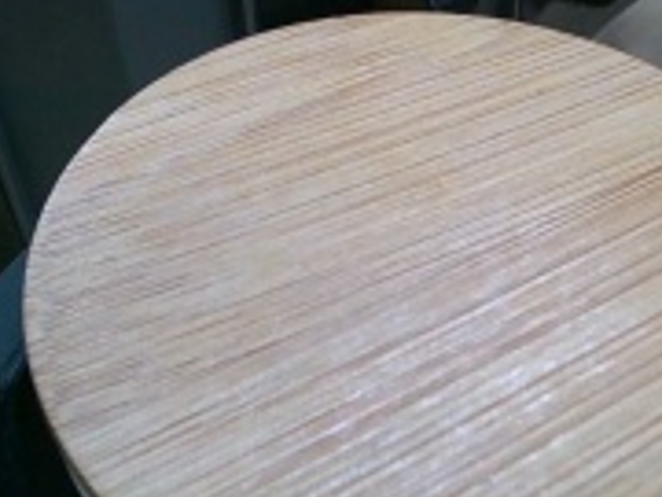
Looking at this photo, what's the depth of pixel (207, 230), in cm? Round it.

Roughly 8 cm.

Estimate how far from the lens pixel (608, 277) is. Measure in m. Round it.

Roughly 0.07 m.

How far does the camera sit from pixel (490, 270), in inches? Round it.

Roughly 3 in.

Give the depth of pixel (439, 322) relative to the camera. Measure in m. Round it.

Roughly 0.07 m.

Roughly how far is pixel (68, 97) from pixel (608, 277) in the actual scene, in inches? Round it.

Roughly 5 in.

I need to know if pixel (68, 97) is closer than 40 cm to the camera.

Yes.

